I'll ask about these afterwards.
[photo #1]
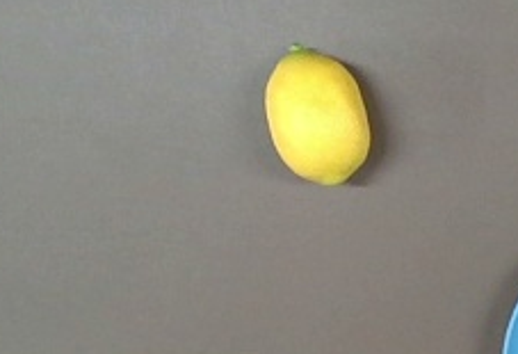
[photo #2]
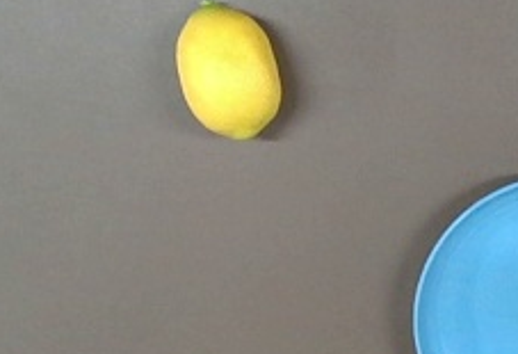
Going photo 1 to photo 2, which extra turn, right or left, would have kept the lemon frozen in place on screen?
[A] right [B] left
B
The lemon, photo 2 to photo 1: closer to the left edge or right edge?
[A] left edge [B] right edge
B
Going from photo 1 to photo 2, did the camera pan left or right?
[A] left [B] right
B
